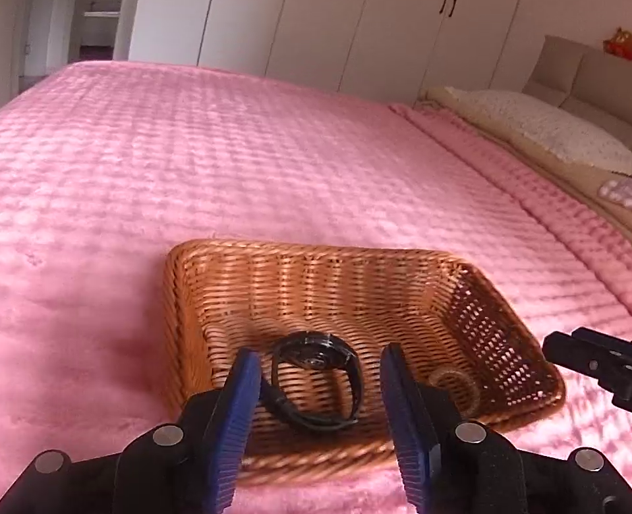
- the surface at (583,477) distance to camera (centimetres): 6.1
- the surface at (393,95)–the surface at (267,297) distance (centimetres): 211.0
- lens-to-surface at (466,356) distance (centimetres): 35.1
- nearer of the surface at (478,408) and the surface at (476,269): surface at (478,408)
